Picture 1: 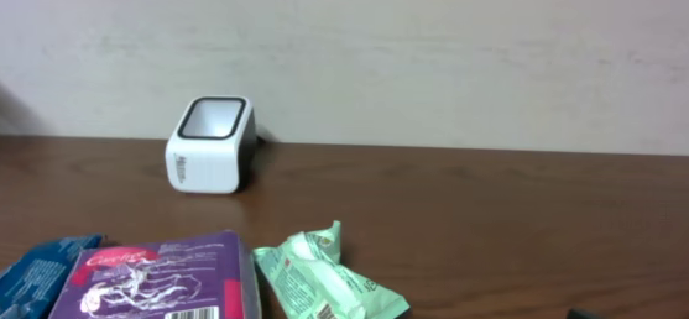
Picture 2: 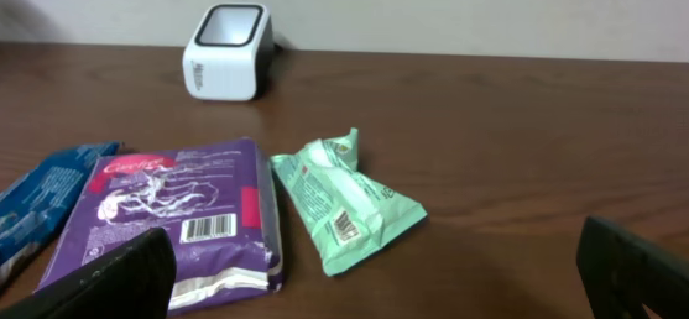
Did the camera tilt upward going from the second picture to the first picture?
yes
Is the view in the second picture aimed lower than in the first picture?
yes
